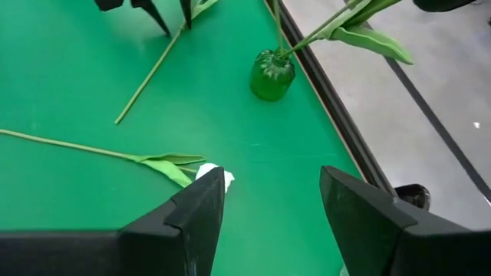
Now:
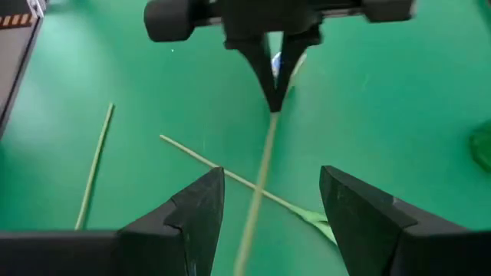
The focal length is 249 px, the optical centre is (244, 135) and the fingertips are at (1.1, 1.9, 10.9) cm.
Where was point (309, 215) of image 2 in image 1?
[138, 158]
